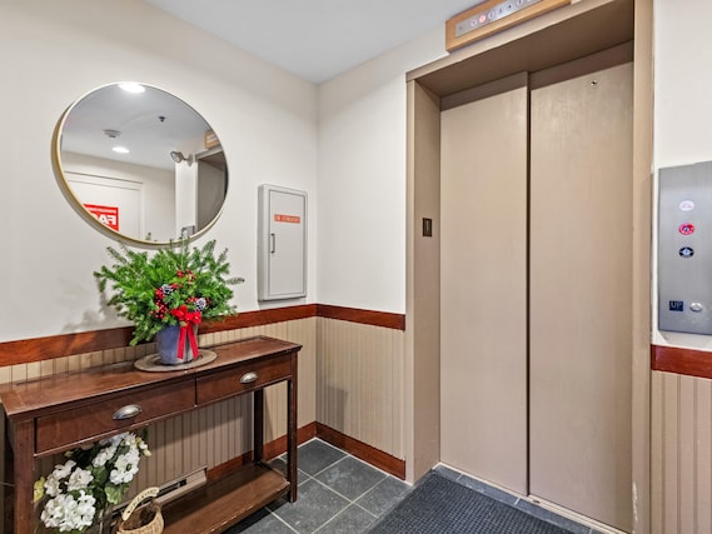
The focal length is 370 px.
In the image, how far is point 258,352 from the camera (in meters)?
1.90

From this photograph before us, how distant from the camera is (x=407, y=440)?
7.30 feet

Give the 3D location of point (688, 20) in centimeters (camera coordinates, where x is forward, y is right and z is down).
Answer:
(140, 125, -92)

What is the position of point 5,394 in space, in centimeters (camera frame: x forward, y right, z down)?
(134, -128, 47)

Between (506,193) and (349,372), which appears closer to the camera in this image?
(506,193)

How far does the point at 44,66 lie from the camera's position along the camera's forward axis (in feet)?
5.10

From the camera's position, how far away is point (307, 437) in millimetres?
2677

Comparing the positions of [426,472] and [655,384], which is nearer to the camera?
[655,384]

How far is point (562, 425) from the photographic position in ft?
6.53

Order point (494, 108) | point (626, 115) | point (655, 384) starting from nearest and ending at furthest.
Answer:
point (655, 384)
point (626, 115)
point (494, 108)

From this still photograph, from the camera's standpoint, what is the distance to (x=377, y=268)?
2.37m

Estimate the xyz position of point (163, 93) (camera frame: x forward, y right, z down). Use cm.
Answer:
(191, -100, -90)

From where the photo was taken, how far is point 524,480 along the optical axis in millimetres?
2085

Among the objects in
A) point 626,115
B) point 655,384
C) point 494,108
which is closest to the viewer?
point 655,384

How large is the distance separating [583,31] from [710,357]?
149cm

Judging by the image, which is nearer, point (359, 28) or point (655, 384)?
point (655, 384)

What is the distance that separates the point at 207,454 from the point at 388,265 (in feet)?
4.95

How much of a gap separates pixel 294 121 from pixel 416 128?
887mm

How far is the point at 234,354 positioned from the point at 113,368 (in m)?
0.52

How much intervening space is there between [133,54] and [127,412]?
1.67 m

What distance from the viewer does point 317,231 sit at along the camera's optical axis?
8.96ft

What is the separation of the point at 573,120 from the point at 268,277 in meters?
1.93

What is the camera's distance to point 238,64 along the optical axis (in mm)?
2244
